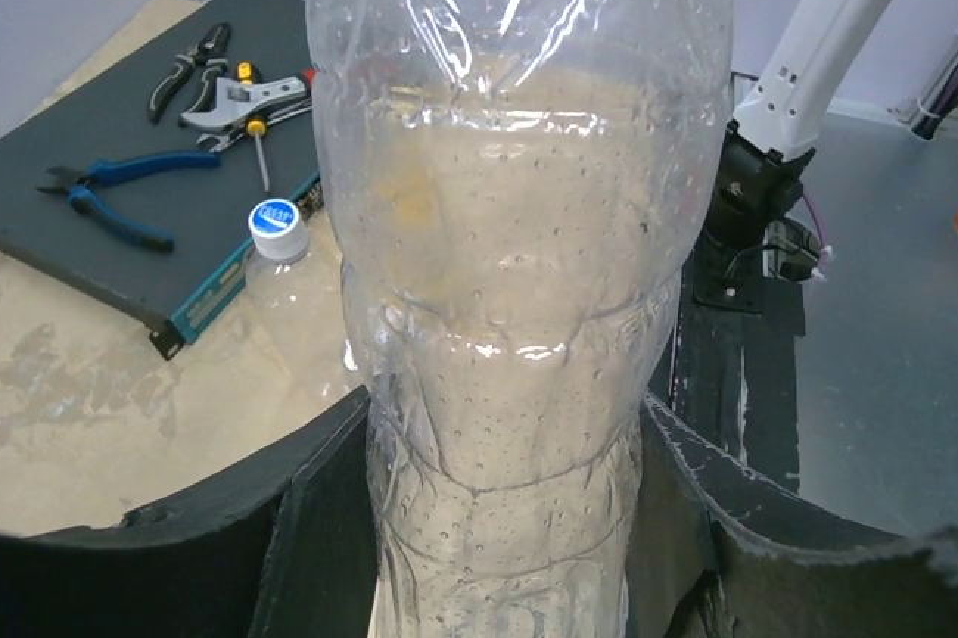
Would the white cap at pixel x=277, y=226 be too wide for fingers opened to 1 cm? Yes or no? Yes
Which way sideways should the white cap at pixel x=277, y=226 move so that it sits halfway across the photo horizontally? Right
